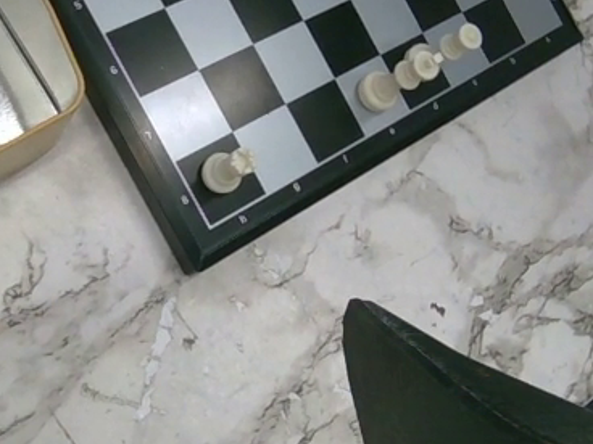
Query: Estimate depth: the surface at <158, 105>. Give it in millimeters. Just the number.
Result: 297
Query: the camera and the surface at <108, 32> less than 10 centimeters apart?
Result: Nope.
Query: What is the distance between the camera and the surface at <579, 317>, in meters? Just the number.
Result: 0.423
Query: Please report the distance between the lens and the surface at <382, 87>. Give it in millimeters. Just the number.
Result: 343
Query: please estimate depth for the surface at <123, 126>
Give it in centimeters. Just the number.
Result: 28.9
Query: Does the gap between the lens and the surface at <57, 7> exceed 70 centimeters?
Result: Nope.
